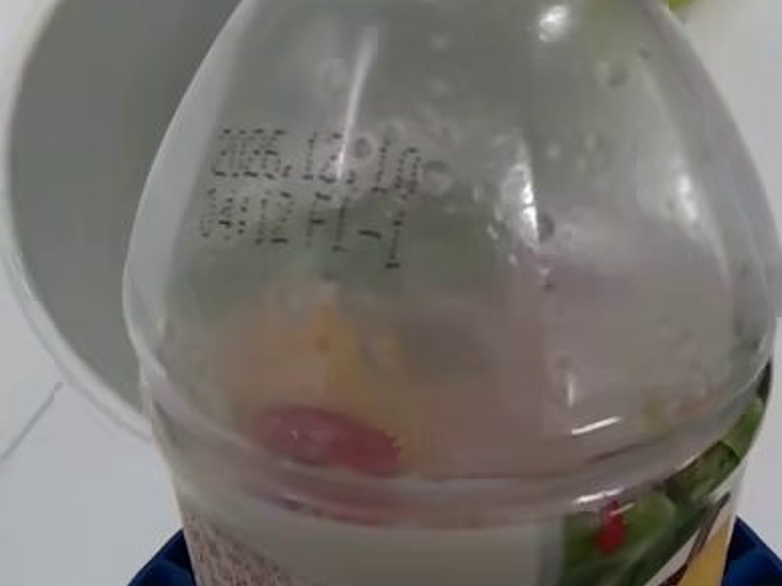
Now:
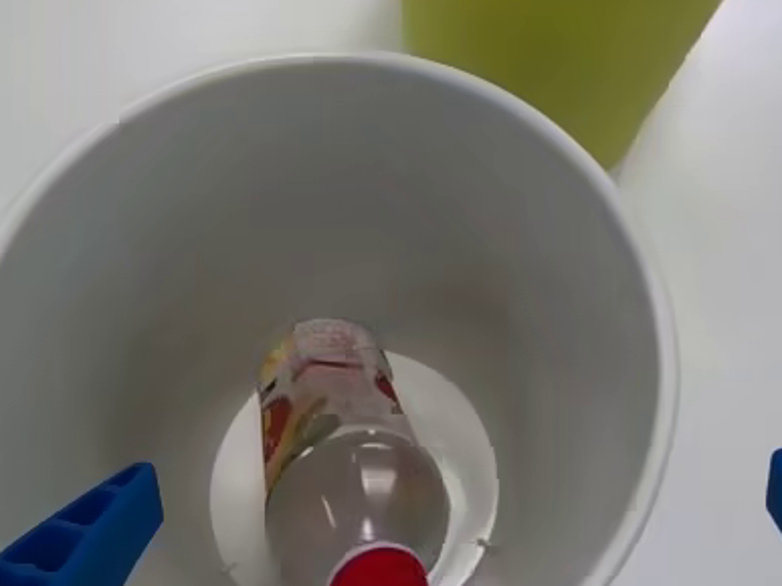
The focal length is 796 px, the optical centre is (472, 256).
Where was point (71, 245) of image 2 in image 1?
[124, 4]
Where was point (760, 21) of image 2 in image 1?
out of view
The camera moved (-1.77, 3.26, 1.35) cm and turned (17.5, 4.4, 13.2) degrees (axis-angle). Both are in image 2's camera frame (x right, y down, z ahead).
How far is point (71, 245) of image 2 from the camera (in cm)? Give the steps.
Match in image 1: (124, 4)
Lens distortion: small
With the camera's turn undone = (124, 4) rotated by (-17.5, -4.4, -13.2) degrees = (40, 341)
Disparity in y = 341 - 245 = 96 px
Pixels from centre = 341 - 256 = 85 px
Depth = (focal length * move down - pixels from centre * move ahead) / disparity = (796 * 3.26 - 85 * 1.35) / 96 = (2594.96 - 114.75) / 96 = 2480.21 / 96 = 25.8 cm
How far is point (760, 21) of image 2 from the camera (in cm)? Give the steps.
Match in image 1: out of view, so can't triangulate
Depth by eye: about 60.6 cm
